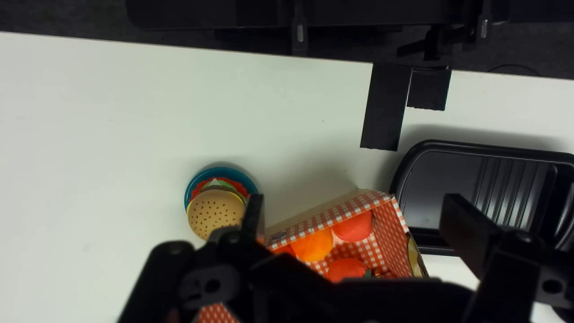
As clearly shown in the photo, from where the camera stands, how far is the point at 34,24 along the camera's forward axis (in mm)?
1004

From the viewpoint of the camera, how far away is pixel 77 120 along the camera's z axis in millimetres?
415

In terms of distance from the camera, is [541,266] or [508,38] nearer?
[541,266]

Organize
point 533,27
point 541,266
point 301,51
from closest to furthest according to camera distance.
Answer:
point 541,266, point 301,51, point 533,27

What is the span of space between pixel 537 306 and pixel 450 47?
424mm

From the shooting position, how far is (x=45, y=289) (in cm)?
46.8

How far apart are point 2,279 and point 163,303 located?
54.1cm

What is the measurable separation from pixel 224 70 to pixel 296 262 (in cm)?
35.5

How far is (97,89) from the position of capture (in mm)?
408

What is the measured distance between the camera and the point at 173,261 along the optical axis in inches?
3.99

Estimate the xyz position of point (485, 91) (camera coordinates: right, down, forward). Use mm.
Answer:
(258, -94, 430)

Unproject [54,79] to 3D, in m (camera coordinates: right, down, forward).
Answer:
(-0.286, -0.103, 0.403)

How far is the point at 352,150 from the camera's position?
0.440 m

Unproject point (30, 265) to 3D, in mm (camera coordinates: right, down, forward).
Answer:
(-359, 142, 458)

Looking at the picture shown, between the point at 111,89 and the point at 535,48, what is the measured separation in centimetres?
122.5

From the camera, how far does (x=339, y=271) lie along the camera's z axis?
438mm

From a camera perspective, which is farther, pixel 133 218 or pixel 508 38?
pixel 508 38

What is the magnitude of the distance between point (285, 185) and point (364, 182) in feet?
0.357

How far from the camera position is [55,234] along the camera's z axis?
1.474 ft

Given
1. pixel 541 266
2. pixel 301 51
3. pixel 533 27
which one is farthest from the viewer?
pixel 533 27

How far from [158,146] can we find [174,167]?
0.107 ft

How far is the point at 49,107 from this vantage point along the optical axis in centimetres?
41.0

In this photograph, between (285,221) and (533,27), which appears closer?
(285,221)
